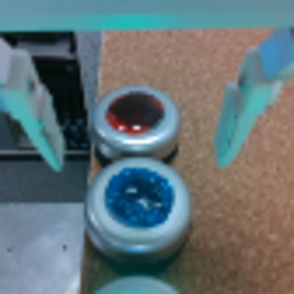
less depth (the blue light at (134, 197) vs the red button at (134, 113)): blue light
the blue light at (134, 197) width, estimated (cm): 4
